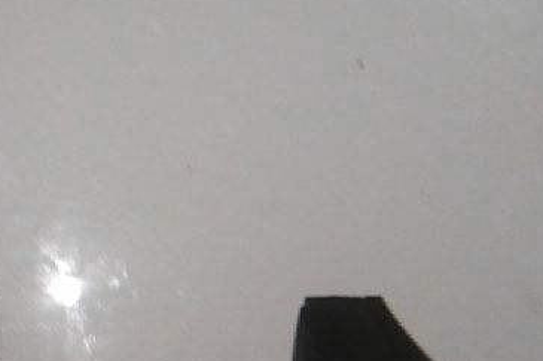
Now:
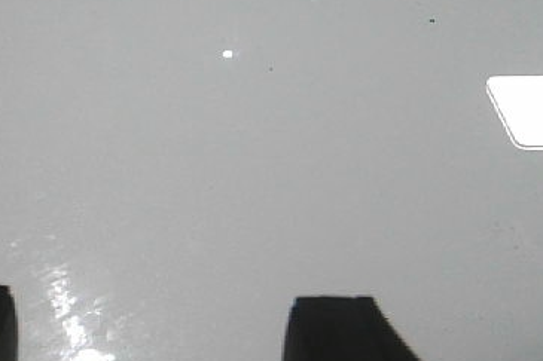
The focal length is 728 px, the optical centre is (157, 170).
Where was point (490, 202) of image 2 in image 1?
[442, 328]
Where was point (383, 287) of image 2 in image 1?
out of view
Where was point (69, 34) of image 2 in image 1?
out of view
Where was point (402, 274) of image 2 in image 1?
out of view
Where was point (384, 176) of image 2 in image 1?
hidden
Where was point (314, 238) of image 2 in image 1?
out of view
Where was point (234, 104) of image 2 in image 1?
[153, 229]
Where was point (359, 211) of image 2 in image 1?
out of view
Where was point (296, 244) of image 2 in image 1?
out of view
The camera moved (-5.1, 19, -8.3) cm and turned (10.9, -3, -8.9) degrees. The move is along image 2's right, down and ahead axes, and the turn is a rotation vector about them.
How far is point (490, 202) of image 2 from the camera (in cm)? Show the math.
In image 1: (442, 328)
Lens distortion: small
With the camera's turn undone = (442, 328) rotated by (-10.9, 3, 8.9) degrees = (467, 537)
Disparity in y = 537 - 202 = 335 px
Pixels from centre = 537 - 170 = 367 px
Depth = (focal length * move down - pixels from centre * move ahead) / disparity = (728 * 19 - 367 * (-8.3)) / 335 = (13832 - (-3046.1)) / 335 = 16878.1 / 335 = 50.4 cm
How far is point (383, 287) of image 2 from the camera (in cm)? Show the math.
In image 1: out of view, so can't triangulate
Depth by eye ≈ 45.6 cm
